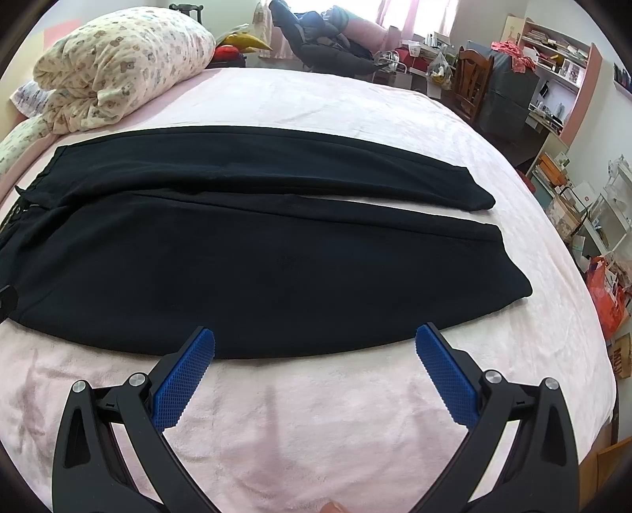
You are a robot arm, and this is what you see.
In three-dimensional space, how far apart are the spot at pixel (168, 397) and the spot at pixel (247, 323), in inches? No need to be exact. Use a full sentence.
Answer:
The real-world distance between the spot at pixel (168, 397) and the spot at pixel (247, 323) is approximately 5 in.
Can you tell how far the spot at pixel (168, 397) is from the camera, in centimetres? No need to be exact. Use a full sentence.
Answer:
Relative to the camera, the spot at pixel (168, 397) sits at a depth of 6 cm.
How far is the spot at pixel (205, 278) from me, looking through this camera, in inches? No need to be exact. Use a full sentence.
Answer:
The spot at pixel (205, 278) is at a depth of 8 in.
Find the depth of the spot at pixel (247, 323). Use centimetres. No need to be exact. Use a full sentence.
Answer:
The range from the camera to the spot at pixel (247, 323) is 18 cm.
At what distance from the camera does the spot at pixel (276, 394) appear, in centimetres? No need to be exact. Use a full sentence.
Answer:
Measured from the camera, the spot at pixel (276, 394) is 16 cm away.
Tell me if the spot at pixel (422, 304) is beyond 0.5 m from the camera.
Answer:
nope
